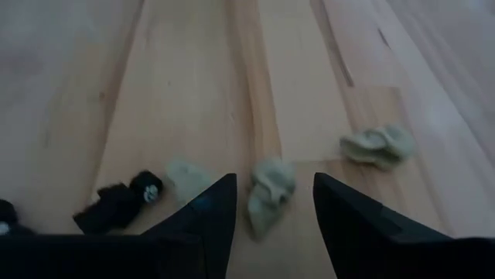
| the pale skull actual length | 3 cm |
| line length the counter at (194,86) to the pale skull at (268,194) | 9 cm |
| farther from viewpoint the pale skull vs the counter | the counter |
